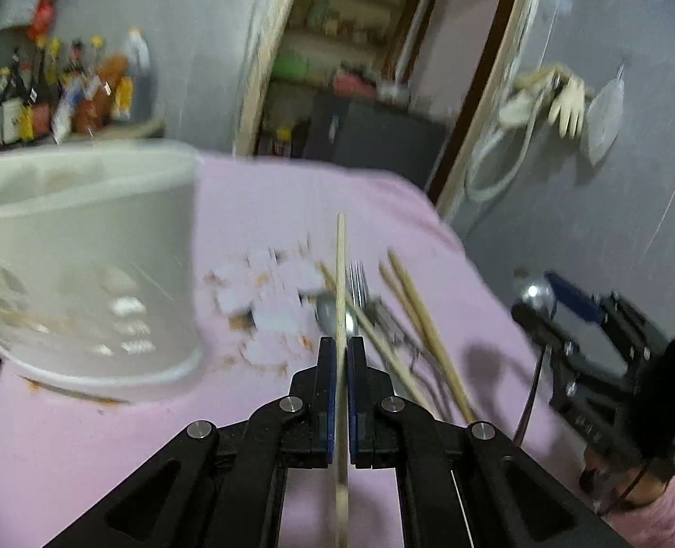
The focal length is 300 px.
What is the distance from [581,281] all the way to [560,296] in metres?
0.629

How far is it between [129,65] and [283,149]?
4.369 ft

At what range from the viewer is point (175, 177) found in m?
0.090

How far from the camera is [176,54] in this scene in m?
0.498

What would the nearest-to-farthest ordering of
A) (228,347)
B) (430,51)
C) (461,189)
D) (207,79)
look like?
1. (228,347)
2. (207,79)
3. (461,189)
4. (430,51)

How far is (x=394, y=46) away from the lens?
5.009ft

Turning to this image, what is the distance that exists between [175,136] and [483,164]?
0.974 metres

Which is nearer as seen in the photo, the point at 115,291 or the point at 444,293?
the point at 115,291

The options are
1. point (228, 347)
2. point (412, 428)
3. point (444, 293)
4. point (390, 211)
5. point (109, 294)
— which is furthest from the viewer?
point (390, 211)

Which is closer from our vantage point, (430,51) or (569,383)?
(569,383)

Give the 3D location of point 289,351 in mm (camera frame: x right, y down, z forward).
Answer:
(-33, 54, 196)

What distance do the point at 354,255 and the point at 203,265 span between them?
16.1 centimetres

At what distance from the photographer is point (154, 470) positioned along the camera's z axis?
0.155 feet

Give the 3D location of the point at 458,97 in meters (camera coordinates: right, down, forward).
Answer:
(0.570, -0.829, 1.115)

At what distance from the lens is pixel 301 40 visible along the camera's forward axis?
149.1 cm

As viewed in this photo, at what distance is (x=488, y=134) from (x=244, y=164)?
0.778 meters

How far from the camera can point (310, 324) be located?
0.224 meters

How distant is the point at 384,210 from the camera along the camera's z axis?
0.428 m

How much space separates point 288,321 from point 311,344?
0.026 metres

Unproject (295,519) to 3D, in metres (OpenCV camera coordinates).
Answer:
(-0.021, 0.125, 0.110)

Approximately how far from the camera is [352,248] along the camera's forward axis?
1.101 feet

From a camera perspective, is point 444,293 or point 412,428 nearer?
point 412,428

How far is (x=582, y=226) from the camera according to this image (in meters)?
0.580
